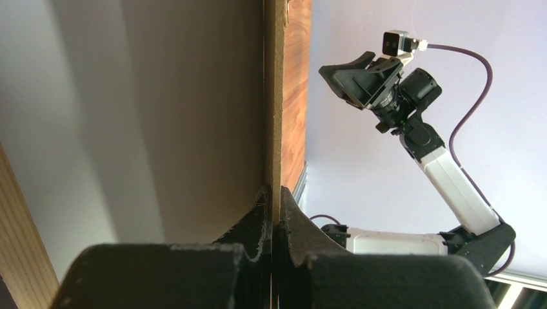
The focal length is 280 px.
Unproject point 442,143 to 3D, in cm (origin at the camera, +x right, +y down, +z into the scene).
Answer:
(30.8, -2.6, 52.1)

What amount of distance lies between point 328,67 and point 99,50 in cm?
39.8

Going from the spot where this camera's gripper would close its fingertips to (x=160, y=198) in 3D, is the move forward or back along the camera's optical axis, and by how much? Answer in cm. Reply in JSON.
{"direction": "forward", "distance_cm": 5.2}

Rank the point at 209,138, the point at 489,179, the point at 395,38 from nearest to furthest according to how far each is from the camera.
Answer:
the point at 209,138 → the point at 395,38 → the point at 489,179

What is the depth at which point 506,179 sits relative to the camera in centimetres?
74.9

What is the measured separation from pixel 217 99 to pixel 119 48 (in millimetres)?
112

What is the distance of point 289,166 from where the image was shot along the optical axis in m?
0.64

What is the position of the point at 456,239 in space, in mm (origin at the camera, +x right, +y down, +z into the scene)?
(344, 160, 534)

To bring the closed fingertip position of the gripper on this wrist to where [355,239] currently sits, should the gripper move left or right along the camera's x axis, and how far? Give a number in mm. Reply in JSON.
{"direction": "right", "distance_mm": 164}

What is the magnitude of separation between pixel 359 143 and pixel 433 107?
21.2 centimetres

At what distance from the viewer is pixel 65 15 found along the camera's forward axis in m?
0.12

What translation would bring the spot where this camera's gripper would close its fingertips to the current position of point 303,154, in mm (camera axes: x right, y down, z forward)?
(73, -24, 656)

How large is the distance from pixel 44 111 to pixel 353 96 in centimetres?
43.2

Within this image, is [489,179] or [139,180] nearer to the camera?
[139,180]

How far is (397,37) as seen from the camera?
493 millimetres

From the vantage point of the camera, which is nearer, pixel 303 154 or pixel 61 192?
pixel 61 192

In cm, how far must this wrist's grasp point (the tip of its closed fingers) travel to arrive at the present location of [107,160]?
9.4

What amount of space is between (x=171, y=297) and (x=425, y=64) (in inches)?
30.87

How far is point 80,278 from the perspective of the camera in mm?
32

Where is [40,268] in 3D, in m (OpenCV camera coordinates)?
(-0.109, 0.051, 0.126)

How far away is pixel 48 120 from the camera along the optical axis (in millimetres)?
120

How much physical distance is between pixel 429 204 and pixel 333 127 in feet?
1.25

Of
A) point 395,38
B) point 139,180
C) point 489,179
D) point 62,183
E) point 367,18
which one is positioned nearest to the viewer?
point 62,183

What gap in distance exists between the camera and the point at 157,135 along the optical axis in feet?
0.62

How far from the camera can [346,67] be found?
0.49m

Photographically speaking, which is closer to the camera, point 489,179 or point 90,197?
point 90,197

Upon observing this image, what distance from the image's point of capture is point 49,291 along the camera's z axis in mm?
132
